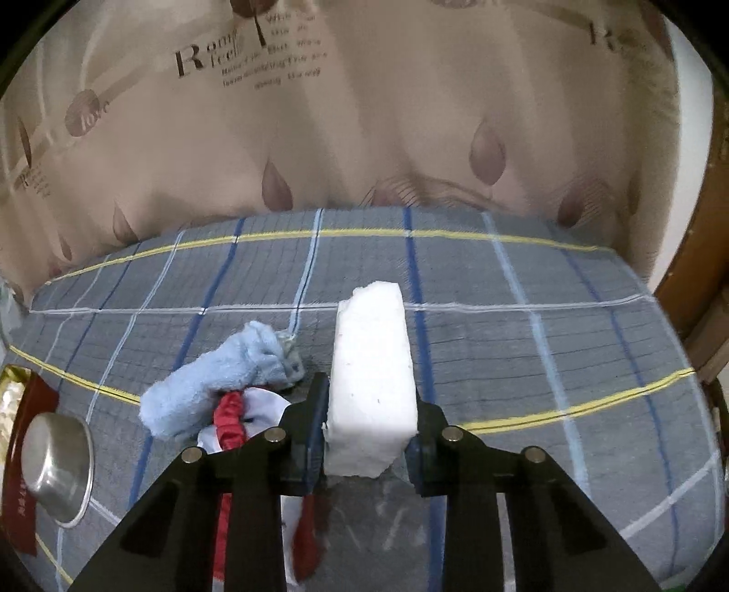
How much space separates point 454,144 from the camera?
0.28 meters

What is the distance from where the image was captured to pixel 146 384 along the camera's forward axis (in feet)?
0.61

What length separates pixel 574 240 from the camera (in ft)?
0.99

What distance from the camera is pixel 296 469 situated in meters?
0.07

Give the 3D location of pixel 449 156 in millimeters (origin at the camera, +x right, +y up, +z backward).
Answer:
(103, 182, -288)

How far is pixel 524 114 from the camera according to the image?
0.750 ft

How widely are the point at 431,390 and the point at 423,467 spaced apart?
117 mm

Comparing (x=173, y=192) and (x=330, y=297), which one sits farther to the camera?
(x=173, y=192)

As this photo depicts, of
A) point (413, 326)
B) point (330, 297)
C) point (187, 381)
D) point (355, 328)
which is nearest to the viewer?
point (355, 328)

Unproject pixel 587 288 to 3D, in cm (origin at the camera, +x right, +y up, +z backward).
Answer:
(24.8, 2.2, -23.6)

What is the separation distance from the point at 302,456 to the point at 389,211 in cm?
30.1

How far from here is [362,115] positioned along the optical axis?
0.25m

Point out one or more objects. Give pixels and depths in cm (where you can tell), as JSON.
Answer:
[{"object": "rolled light-blue cloth", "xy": [219, 374], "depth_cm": 14.4}, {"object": "white sponge block", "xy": [372, 364], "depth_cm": 9.7}, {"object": "bowl", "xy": [55, 465]}, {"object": "red-and-white sock", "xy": [237, 410], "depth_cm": 14.4}]

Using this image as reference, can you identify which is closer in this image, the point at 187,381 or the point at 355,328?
the point at 355,328

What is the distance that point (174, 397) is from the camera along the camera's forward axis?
13.6 cm

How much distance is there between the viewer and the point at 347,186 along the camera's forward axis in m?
0.31

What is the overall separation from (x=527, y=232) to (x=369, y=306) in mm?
299

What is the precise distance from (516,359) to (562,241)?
22.7 cm
